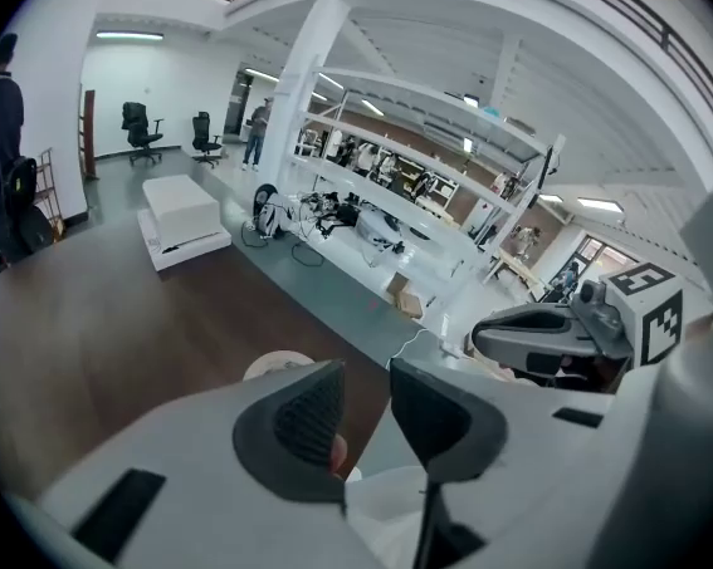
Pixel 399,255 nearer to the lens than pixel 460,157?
Yes.

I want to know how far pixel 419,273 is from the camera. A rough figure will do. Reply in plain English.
In camera coordinates, pixel 419,273 has a depth of 5 feet.

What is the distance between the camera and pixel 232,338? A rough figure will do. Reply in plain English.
Pixel 232,338 has a depth from the camera of 1 foot.

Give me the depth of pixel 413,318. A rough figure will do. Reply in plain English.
The scene depth at pixel 413,318 is 6 feet.

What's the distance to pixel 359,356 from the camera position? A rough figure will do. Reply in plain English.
The camera sees pixel 359,356 at a depth of 1 foot.

